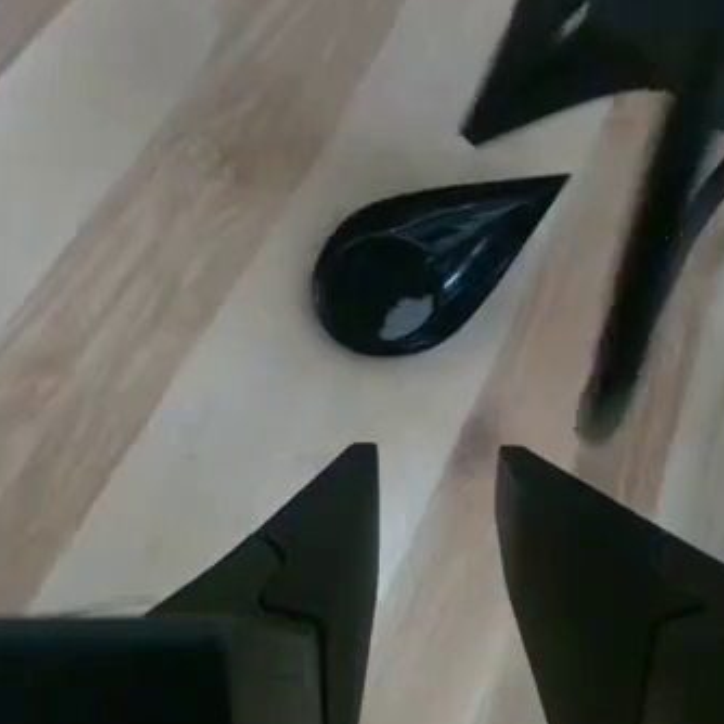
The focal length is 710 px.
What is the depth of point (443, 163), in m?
0.254
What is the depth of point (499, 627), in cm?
22.3
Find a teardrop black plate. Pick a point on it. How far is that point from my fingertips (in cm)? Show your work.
Where the fingertips would meet: pixel (437, 476), depth ≈ 10.9 cm
Teardrop black plate: pixel (417, 259), depth ≈ 22.2 cm
Forward = object depth - fingertip depth = 22.2 - 10.9 = 11.3 cm
Right of the fingertips ≈ 0.5 cm
Down from the fingertips ≈ -4.9 cm
Distance = √(forward² + right² + down²) = √(11.3² + 0.5² + (-4.9)²) = 12.3 cm
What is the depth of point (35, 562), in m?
0.183
